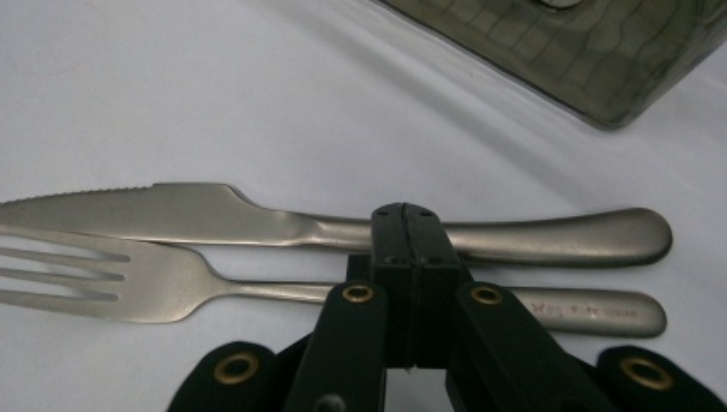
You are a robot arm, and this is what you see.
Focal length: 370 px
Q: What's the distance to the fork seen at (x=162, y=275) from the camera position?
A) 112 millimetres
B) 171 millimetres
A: A
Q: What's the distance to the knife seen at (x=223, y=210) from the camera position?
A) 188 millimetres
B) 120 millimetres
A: B
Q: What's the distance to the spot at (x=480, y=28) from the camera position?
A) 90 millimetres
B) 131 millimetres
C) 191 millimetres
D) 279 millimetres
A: B
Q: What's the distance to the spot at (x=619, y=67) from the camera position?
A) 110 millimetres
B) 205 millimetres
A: A
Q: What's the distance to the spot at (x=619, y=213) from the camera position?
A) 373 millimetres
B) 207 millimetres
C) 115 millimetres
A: C
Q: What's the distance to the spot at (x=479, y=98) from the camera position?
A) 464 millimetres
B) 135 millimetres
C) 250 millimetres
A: B
